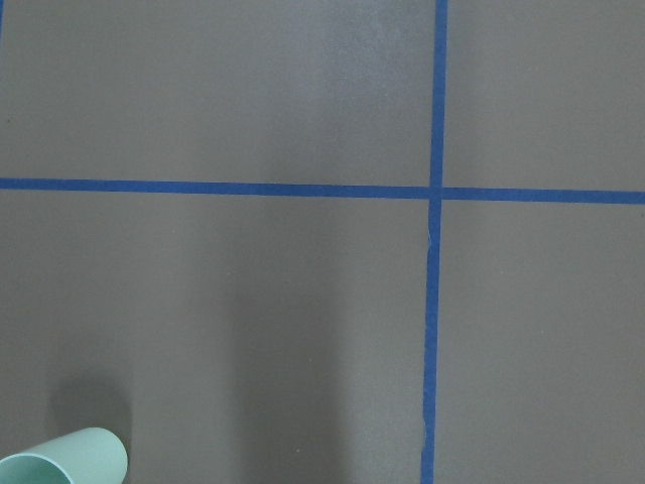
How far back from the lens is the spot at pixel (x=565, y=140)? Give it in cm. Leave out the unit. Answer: 38
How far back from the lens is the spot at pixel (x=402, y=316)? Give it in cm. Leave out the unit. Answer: 38
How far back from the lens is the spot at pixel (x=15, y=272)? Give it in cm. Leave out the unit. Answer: 41
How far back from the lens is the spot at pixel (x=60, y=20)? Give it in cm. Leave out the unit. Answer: 42
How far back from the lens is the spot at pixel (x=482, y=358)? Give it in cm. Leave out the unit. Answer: 37
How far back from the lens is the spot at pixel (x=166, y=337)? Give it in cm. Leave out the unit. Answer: 40
